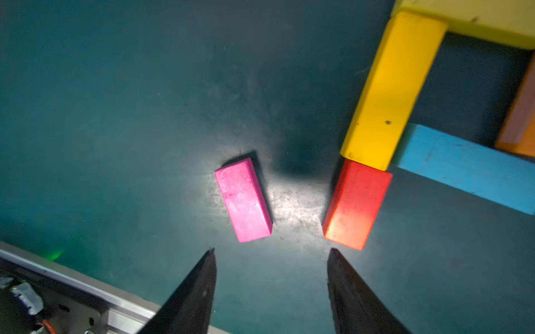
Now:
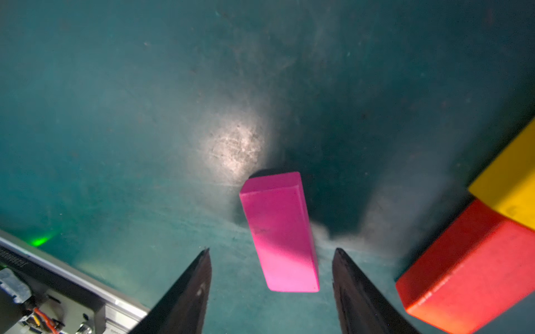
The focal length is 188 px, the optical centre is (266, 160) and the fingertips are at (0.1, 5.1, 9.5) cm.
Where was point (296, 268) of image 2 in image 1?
[255, 219]
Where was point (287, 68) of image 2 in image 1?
[235, 99]
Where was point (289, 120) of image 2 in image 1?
[241, 127]
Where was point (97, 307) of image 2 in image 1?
[103, 310]
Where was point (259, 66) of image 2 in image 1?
[221, 100]
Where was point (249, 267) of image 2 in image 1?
[226, 232]
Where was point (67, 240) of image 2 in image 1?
[85, 244]
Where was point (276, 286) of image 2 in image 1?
[244, 237]
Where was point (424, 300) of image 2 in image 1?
[331, 226]
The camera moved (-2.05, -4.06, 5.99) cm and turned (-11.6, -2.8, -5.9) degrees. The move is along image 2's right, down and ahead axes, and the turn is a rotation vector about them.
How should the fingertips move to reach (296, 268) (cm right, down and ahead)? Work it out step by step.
Match in image 1: (255, 219)
Lens distortion: small
Corrected for the turn = (255, 219) rotated by (11.6, 2.8, 5.9) degrees = (261, 178)
Shift in y = 178 - 268 = -90 px
Pixels from centre = 178 - 160 = 18 px
Depth = (focal length * move down - pixels from centre * move ahead) / shift = (188 * (-4.06) - 18 * 5.99) / (-90) = (-763.28 - 107.82) / (-90) = -871.1 / (-90) = 9.7 cm
Right of the camera ≈ 1.5 cm
Down from the camera ≈ 5.2 cm
Offset = (right, down, depth) - fingertips = (1.5, 5.2, 9.7) - (0.1, 5.1, 9.5) = (1.4, 0.1, 0.2) cm
Between the fingers? yes
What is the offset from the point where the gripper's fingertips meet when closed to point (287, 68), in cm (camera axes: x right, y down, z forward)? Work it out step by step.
Match in image 1: (235, 99)
Lens distortion: small
Corrected for the turn = (235, 99) rotated by (11.6, 2.8, 5.9) degrees = (251, 51)
Shift in x = 251 - 287 = -36 px
Pixels from centre = 251 - 266 = -15 px
Depth = (focal length * move right - pixels from centre * move ahead) / shift = (188 * (-2.05) - (-15) * 5.99) / (-36) = (-385.4 - (-89.85)) / (-36) = -295.55 / (-36) = 8.2 cm
Right of the camera ≈ 0.9 cm
Down from the camera ≈ -3.7 cm
Offset = (right, down, depth) - fingertips = (0.9, -3.7, 8.2) - (0.1, 5.1, 9.5) = (0.8, -8.8, -1.3) cm
Between the fingers? no
